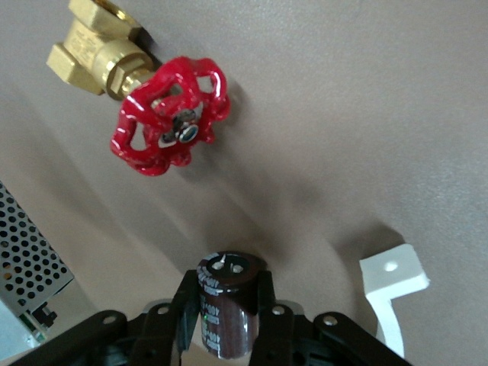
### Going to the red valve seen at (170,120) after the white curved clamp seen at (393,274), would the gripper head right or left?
left

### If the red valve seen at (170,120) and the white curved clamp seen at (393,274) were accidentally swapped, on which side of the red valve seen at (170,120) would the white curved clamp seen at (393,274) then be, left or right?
left

